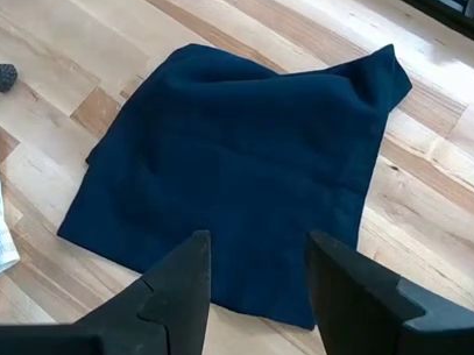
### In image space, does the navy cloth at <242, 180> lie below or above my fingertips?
The navy cloth at <242, 180> appears above the fingertips in the image.

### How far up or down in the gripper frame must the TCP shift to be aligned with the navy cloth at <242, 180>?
Shift 52 mm down.

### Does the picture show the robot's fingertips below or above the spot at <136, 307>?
In the picture, the robot's fingertips are above the spot at <136, 307>.

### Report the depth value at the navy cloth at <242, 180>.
306 mm, roughly.

